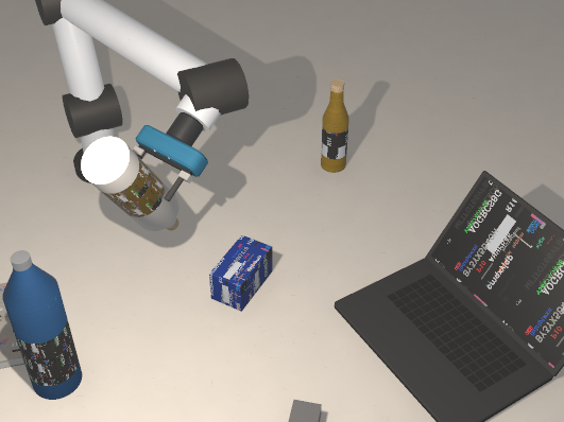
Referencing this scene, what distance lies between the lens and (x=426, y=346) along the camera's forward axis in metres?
1.47

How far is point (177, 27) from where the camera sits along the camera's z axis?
7.843 ft

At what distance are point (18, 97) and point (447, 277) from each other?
1.24 meters

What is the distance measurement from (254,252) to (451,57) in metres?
1.02

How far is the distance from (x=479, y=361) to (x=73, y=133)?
98.8 centimetres

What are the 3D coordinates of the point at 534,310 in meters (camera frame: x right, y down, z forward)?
(0.462, 0.181, 1.460)

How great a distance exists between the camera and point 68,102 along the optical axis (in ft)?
5.62

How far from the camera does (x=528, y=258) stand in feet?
4.86

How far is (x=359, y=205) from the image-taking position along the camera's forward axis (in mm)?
1780

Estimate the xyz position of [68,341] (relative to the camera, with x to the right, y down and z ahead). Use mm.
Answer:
(-362, 222, 1342)

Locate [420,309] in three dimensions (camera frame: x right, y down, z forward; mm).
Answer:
(266, 189, 1535)

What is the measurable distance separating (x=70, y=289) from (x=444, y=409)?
759 mm

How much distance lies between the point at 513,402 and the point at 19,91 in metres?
1.49

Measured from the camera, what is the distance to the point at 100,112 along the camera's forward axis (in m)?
1.73

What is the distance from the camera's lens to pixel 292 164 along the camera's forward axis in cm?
188.9

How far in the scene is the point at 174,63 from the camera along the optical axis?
58.81 inches

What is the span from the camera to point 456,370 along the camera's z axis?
1.43m
